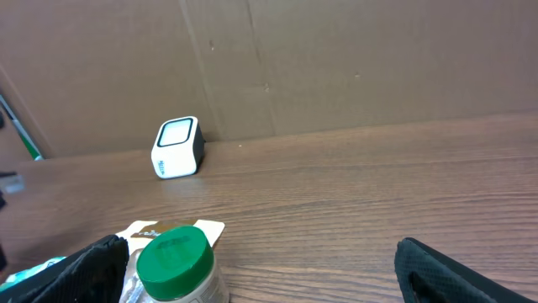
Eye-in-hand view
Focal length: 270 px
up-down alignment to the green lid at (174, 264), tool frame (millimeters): 101 down
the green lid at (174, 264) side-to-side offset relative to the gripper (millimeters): 74 left
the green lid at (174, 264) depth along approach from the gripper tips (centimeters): 9
